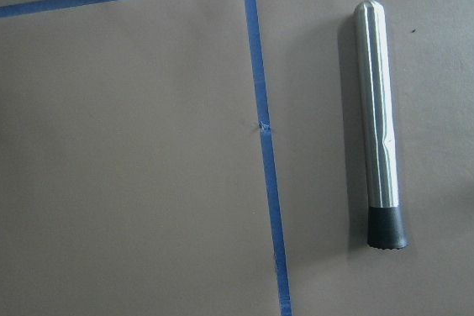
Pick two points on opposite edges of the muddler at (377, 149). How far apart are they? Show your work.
Real size ≈ 20.7 cm
Edge pixels: (363, 1), (387, 248)
Size in the image = √((387 − 363)² + (248 − 1)²) = 248 px
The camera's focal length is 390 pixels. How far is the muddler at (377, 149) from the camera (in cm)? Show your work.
Distance = focal length × real size ÷ size in the image = 390 × 20.7 ÷ 248 = 32.6 cm
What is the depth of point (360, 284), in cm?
35.6
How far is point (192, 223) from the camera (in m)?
0.36
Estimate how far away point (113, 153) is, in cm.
35.9
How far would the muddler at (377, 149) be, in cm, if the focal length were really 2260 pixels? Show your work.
Distance = focal length × real size ÷ size in the image = 2260 × 20.7 ÷ 248 = 188.6 cm
